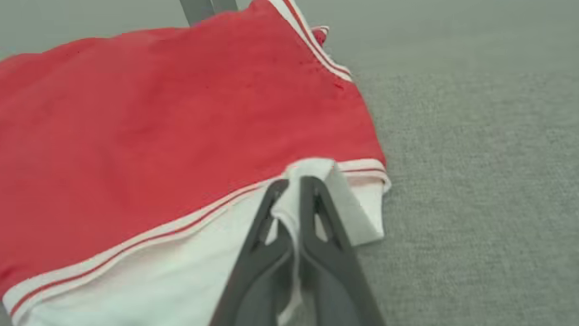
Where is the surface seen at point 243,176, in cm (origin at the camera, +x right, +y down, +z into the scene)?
(-2.2, 0.6, 19.4)

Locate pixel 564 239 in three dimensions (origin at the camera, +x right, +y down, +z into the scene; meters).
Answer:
(0.103, 0.028, 0.153)

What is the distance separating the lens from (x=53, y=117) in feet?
0.774

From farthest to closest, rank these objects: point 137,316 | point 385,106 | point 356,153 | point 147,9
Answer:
point 147,9 > point 385,106 > point 356,153 > point 137,316

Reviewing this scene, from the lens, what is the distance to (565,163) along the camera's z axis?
0.177m

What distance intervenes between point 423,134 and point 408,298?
8.8 centimetres

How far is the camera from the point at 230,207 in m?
0.175

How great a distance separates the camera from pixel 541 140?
7.42 inches

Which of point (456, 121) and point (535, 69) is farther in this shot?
point (535, 69)

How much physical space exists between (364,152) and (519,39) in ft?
0.470

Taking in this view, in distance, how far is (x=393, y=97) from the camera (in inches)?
9.07

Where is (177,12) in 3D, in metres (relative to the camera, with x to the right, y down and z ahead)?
(-0.151, -0.204, 0.545)

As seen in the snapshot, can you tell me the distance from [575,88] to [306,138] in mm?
142

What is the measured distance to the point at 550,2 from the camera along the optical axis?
1.641 ft

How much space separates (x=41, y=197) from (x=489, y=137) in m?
0.224

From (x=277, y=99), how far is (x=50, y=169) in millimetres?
127

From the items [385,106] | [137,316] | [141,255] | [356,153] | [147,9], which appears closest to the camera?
[137,316]

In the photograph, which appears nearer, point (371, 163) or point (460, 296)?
point (460, 296)

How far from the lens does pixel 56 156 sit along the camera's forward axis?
0.719 feet

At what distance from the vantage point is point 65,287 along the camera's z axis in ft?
0.508

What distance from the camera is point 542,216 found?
0.161 m

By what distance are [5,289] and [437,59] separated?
10.15 inches

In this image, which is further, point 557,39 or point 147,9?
point 147,9
